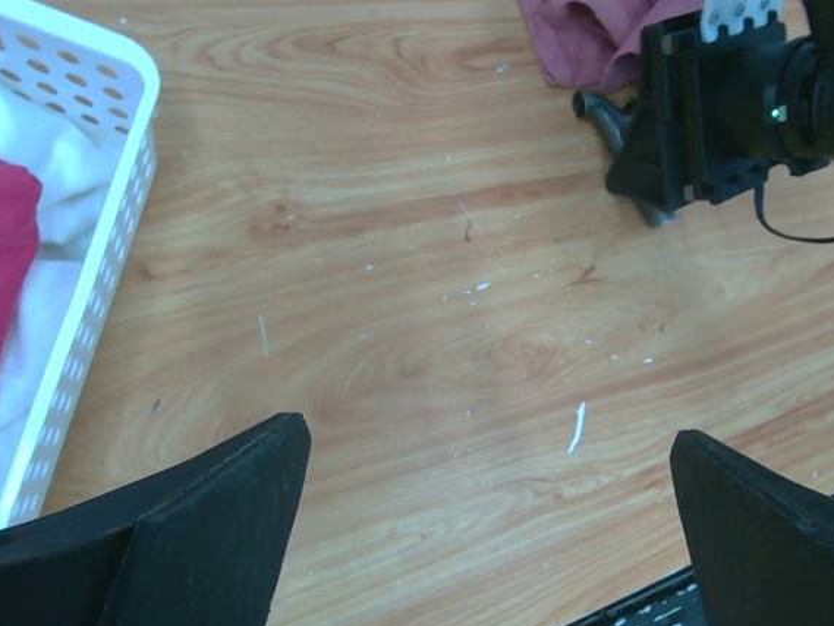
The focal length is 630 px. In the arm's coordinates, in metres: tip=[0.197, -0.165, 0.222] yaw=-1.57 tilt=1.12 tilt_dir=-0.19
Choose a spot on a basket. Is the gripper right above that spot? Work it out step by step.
Basket: pixel (116, 220)
Spot straight below the gripper: (350, 465)
Offset right in the image ≈ -0.111 m
Offset up in the image ≈ 0.090 m
Image right, in the arm's axes = (cos(yaw), sin(yaw)) = (cos(-1.57), sin(-1.57)) = (0.001, -1.000)
Image up, in the arm's axes = (-sin(yaw), cos(yaw)) = (1.000, 0.001)
Move = offset right × image right + offset up × image up = -0.111 × (0.001, -1.000) + 0.090 × (1.000, 0.001) = (0.090, 0.111) m
Target = tip + move = (0.197, -0.165) + (0.090, 0.111) = (0.287, -0.054) m
Distance to move = √(0.090² + 0.111²) = 0.143 m
Lined up (within 0.02 m)? 0.143 ≥ 0.02, so no
